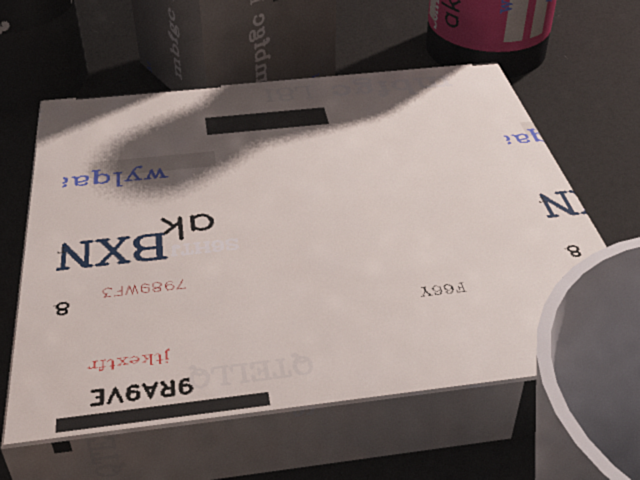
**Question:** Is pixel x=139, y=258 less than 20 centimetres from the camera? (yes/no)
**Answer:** no

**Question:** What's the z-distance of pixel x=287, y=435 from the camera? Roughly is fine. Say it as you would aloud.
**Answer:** twenty-seven centimetres

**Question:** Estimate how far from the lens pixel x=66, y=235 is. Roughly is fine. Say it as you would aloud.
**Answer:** thirty-one centimetres

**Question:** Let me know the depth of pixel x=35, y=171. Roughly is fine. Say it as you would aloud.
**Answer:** thirty-four centimetres

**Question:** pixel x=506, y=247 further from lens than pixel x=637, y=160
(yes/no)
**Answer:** no

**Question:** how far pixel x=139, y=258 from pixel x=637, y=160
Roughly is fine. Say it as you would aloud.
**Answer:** twenty-two centimetres

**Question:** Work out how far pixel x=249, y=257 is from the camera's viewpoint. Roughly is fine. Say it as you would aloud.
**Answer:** thirty centimetres

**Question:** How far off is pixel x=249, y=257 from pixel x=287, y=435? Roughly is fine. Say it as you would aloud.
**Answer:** seven centimetres

